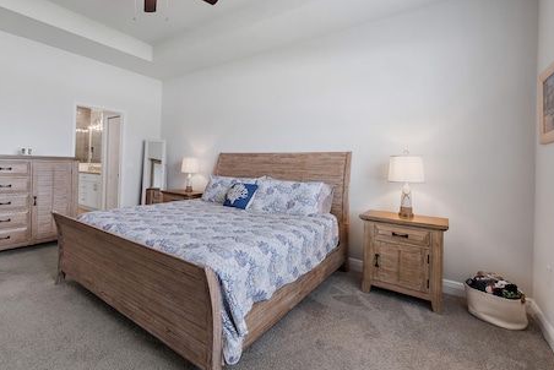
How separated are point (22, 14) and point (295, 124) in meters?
3.50

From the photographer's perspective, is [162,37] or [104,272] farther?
[162,37]

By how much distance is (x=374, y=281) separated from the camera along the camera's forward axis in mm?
2931

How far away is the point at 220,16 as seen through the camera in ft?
11.4

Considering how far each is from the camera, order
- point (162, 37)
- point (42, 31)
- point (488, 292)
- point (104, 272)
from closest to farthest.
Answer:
point (104, 272) → point (488, 292) → point (42, 31) → point (162, 37)

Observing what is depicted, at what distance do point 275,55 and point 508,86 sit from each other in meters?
2.52

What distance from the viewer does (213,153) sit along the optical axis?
15.2 ft

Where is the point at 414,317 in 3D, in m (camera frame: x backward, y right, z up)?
(-2.57, 1.04, -1.03)

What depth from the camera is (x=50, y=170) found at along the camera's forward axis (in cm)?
339

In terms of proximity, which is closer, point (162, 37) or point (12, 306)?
point (12, 306)

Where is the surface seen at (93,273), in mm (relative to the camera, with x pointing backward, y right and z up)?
(-2185, -1494, -717)

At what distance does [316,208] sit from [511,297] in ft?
5.13

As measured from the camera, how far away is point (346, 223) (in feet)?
11.2

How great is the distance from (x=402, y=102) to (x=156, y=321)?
3.06m

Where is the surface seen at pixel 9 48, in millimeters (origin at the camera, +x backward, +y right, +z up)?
(-3140, -3530, 1794)

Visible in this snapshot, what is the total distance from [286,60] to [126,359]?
3.66 m

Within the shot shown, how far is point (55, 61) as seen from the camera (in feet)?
11.9

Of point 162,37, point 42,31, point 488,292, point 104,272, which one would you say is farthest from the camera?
point 162,37

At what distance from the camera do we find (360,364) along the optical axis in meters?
1.95

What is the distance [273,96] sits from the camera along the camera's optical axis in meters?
4.01

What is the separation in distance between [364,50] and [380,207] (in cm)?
178

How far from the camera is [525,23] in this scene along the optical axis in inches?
108
